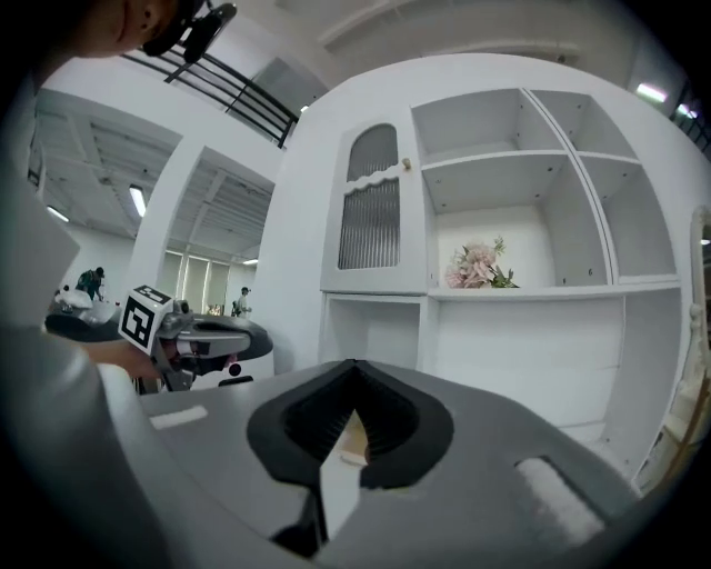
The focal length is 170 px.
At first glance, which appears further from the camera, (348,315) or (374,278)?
(348,315)

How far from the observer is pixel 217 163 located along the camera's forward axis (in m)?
1.09

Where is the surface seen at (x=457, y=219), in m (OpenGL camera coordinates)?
(0.344, 0.210, -0.503)

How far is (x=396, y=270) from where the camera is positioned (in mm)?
351

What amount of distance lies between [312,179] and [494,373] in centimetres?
139.3

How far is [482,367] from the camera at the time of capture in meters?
0.41

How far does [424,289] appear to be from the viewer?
31.2cm

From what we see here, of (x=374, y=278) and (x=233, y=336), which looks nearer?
(x=233, y=336)

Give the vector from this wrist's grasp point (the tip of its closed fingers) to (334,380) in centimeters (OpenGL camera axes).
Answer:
(-0.4, 0.2, 2.8)

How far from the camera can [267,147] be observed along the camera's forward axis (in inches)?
51.80

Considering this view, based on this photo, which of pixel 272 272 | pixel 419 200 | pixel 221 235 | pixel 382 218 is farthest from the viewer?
pixel 221 235

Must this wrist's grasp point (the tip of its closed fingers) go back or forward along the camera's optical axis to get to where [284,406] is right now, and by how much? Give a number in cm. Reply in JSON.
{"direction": "back", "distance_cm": 5.6}

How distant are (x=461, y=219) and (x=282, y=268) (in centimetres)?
104.1

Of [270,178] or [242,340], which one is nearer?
[242,340]

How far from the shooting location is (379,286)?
0.37m

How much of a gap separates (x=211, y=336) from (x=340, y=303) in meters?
0.36

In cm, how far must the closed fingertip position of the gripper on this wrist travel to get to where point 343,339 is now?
43.9

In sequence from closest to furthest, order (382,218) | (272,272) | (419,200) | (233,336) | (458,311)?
(233,336), (419,200), (382,218), (458,311), (272,272)

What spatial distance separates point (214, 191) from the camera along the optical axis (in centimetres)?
159.2

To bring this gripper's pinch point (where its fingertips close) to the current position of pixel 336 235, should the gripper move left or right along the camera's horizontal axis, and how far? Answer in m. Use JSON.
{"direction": "left", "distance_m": 0.051}

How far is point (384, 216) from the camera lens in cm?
39.3

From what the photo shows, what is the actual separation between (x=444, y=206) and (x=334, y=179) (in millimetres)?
375

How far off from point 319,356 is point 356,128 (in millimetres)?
805

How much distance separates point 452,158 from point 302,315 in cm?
102.1

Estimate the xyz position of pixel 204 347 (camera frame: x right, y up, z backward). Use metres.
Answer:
(-0.196, -0.086, -0.165)

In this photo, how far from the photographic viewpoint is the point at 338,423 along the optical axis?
0.259 feet

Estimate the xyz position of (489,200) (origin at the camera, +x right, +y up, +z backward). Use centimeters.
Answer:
(40.7, 24.6, -40.5)
